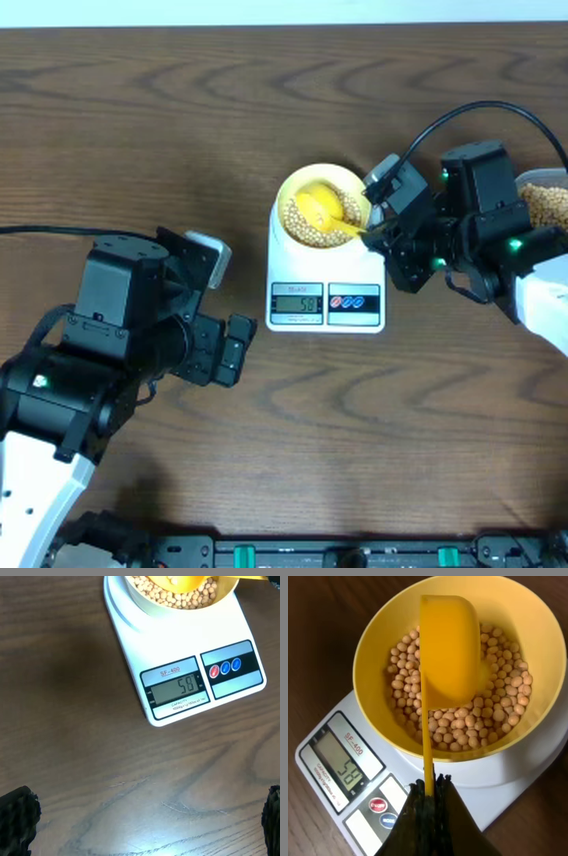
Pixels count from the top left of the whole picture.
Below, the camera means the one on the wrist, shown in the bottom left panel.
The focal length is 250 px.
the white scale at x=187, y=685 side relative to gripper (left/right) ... right
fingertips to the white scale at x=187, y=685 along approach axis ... 19.8 centimeters
